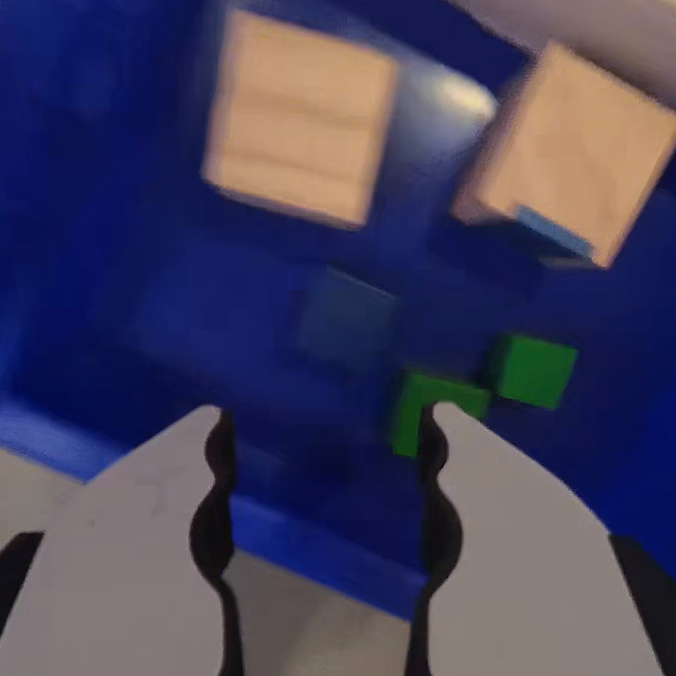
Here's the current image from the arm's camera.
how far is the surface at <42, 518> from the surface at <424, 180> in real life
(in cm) About 17.0 cm
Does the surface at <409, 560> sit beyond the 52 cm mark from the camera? No
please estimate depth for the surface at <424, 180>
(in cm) About 21.8 cm
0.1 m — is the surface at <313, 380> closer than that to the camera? No
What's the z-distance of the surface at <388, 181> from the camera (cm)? About 21.7 cm
